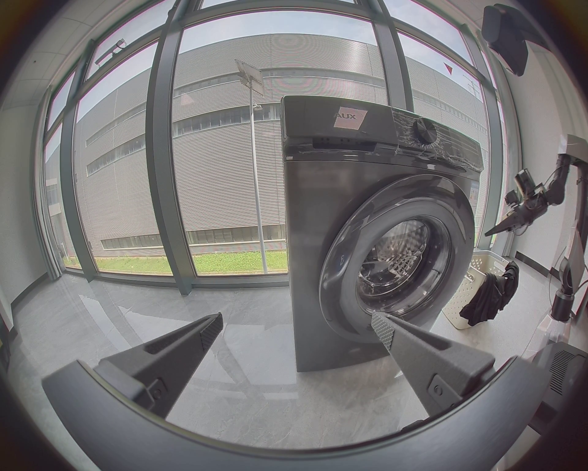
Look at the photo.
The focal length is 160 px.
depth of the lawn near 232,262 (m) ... 1.071
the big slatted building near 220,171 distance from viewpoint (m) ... 0.868
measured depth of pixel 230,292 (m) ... 1.005
